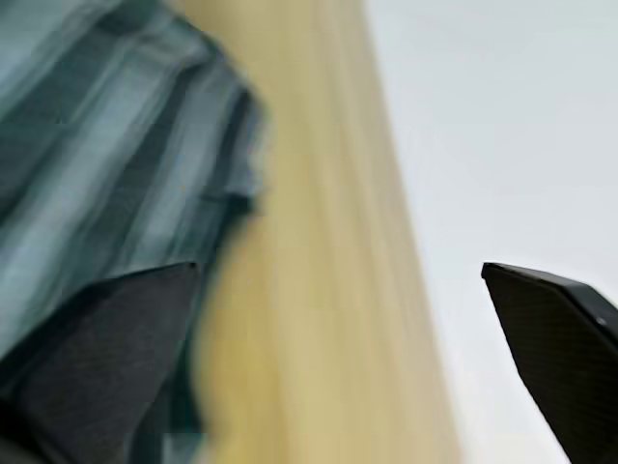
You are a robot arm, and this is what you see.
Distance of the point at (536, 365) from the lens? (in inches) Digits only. 3.0
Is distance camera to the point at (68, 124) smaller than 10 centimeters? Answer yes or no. no
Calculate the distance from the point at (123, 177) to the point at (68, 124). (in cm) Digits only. 3.2
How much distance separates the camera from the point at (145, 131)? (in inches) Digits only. 7.0
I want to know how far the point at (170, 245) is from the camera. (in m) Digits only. 0.174
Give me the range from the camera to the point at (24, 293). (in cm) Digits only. 11.2
